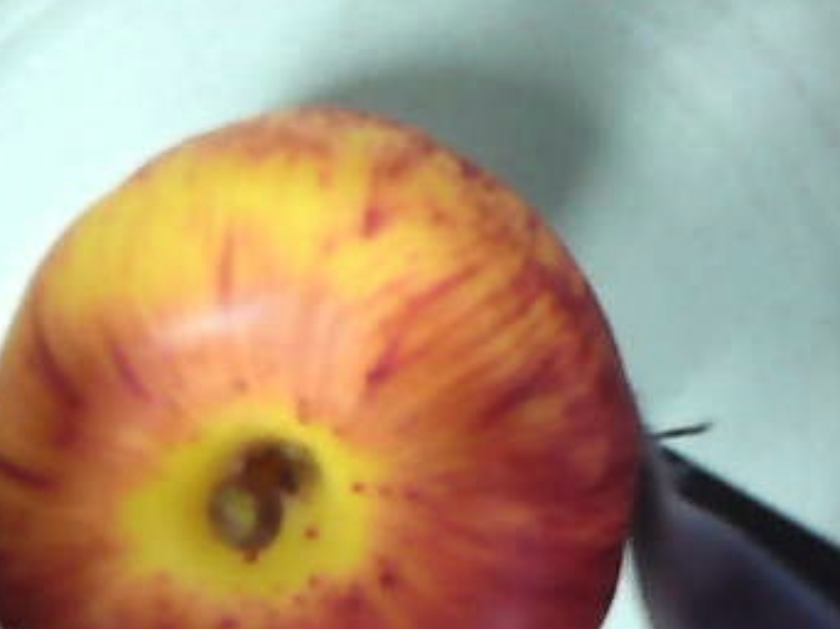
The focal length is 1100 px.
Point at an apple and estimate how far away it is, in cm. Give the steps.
Location: (308, 468)
Endpoints: (17, 315), (606, 610)
Size in pixels = √((606 - 17)² + (610 - 315)²) = 659 px
Physical size ≈ 6.2 cm
Depth = focal length · physical size / size in pixels = 1100 · 6.2 / 659 = 10.3 cm
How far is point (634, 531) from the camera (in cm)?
12.4
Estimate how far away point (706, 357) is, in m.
0.158
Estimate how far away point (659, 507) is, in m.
0.117
